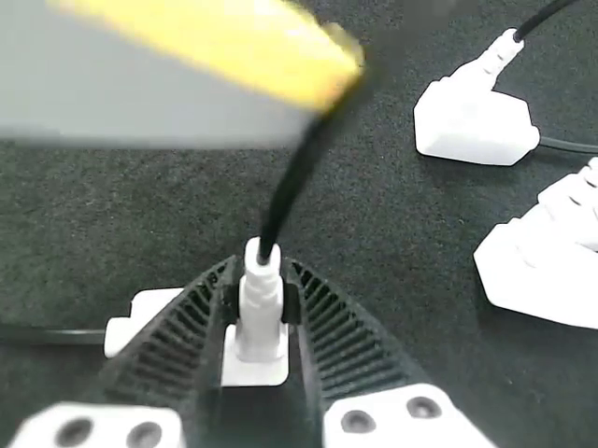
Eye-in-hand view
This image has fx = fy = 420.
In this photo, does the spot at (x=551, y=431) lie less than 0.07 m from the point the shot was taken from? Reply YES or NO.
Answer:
NO
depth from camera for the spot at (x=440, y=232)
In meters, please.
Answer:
0.179 m
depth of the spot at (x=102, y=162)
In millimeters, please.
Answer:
168 mm
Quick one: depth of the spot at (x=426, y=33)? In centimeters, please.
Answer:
22.8 cm
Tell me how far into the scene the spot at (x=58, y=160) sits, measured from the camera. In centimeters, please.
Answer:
16.6 cm
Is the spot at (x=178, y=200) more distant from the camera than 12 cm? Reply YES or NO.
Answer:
YES
